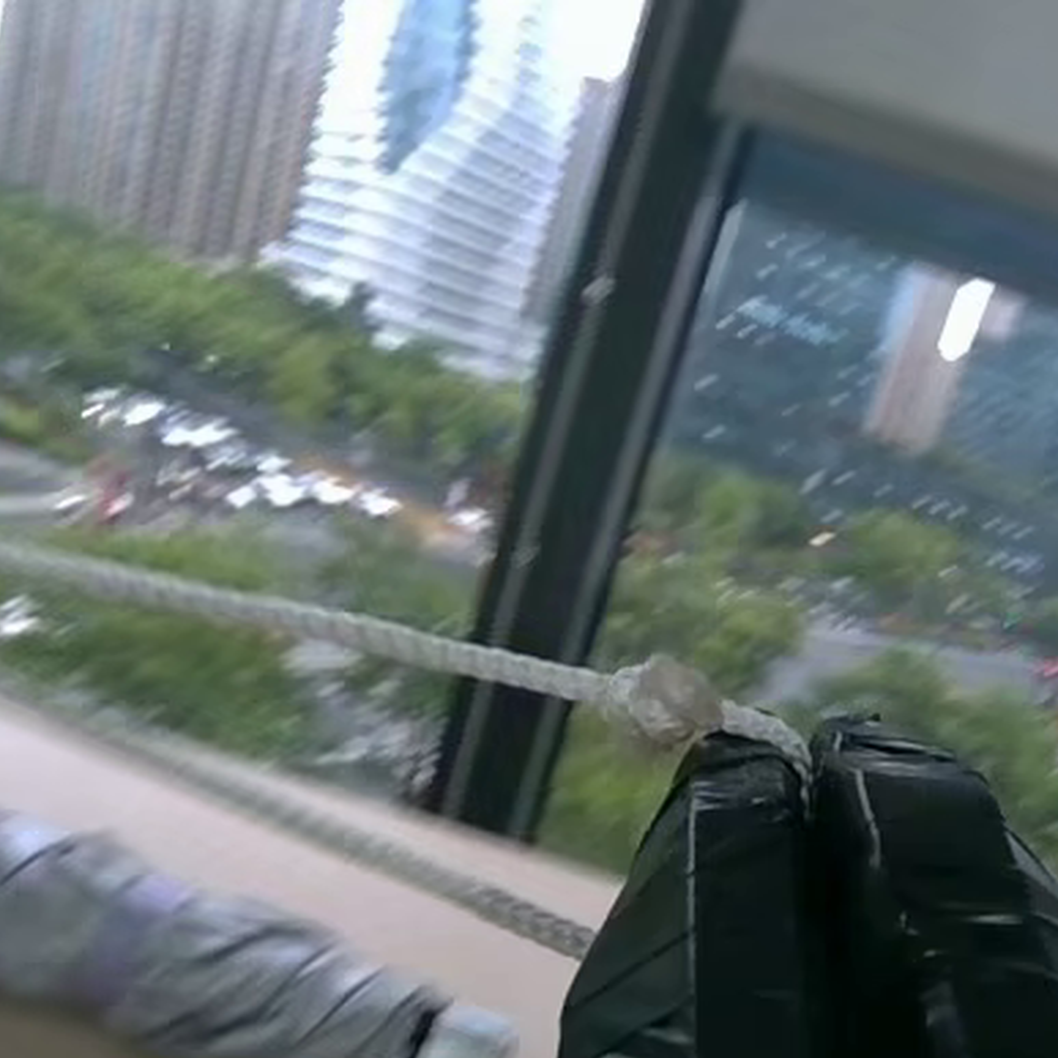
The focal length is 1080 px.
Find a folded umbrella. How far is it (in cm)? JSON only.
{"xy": [148, 944], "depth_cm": 33.0}
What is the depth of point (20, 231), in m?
1.020
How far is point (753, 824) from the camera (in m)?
0.076
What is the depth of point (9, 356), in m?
1.041
